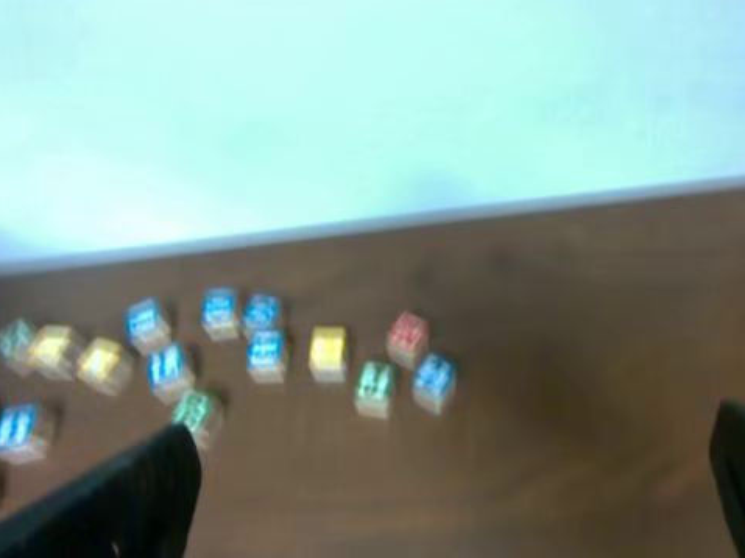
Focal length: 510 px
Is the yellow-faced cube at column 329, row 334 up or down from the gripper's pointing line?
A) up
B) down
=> B) down
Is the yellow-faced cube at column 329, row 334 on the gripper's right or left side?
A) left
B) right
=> A) left
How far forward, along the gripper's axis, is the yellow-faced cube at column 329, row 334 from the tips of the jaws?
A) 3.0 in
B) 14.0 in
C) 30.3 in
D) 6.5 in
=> B) 14.0 in
